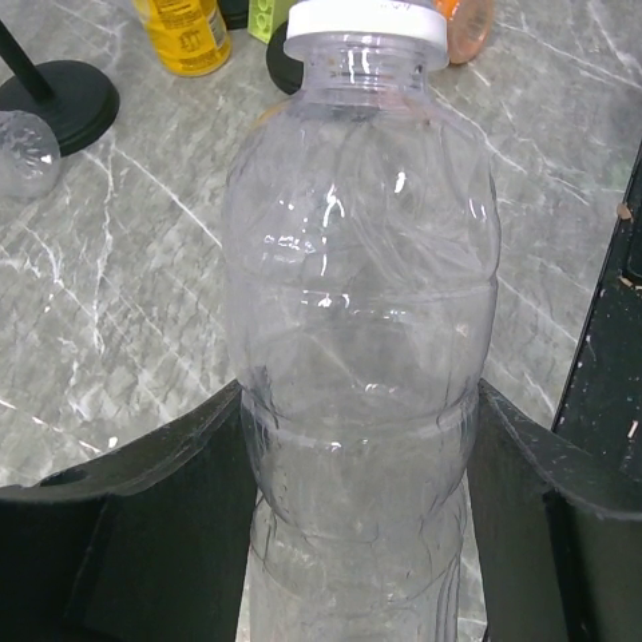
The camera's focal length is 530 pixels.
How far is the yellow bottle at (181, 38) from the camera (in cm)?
45.0
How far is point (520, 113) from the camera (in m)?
0.448
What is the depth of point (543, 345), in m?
0.355
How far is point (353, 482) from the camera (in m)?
0.101
